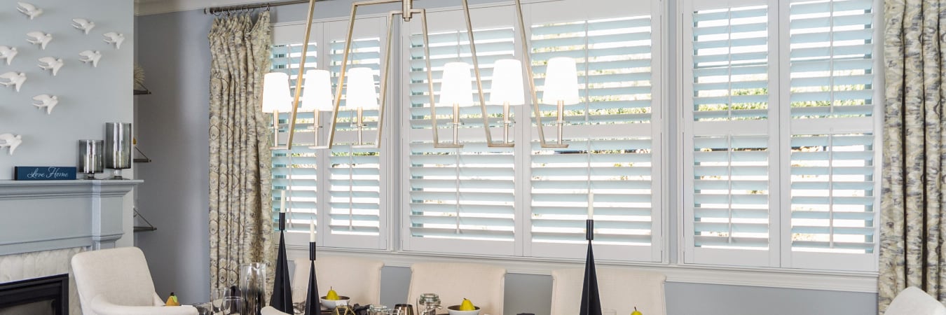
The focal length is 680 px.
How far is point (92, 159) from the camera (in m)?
3.594
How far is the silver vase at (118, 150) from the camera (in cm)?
372.5
